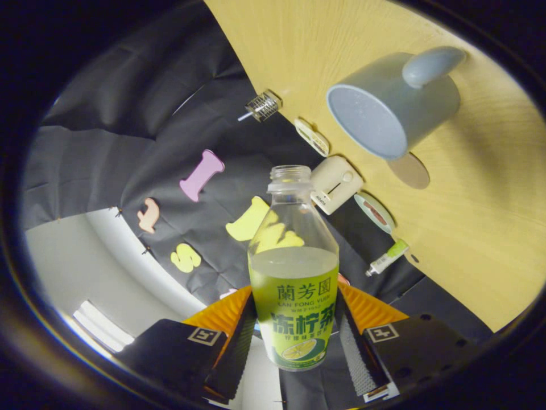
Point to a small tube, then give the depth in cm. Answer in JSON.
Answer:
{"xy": [387, 257], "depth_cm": 55.3}

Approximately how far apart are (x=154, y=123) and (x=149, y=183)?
0.434 meters

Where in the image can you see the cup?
(390, 105)

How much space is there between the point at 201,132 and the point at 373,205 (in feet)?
2.827

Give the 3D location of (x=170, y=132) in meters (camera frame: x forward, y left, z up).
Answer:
(0.842, 0.594, 0.463)

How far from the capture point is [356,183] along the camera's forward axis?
491 mm

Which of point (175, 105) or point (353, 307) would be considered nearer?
point (353, 307)

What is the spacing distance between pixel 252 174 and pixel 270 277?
0.764 meters

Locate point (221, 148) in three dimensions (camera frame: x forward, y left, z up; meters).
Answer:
(0.822, 0.254, 0.310)

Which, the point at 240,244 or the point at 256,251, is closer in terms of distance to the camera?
the point at 256,251

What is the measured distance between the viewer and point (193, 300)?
1.266 metres

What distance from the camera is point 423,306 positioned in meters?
0.550

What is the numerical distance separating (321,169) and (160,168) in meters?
0.927

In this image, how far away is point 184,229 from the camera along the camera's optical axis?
3.286ft

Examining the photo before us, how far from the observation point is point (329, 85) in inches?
10.58

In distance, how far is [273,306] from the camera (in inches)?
3.67

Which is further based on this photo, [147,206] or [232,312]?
[147,206]

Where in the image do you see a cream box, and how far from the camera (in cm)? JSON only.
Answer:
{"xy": [336, 183], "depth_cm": 48.7}

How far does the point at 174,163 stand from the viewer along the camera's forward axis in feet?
2.929

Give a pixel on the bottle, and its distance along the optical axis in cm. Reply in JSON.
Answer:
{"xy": [293, 273], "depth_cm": 9.2}

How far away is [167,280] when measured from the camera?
4.107ft

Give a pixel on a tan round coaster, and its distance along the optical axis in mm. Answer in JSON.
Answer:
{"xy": [410, 171], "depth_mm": 266}

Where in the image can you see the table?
(495,228)
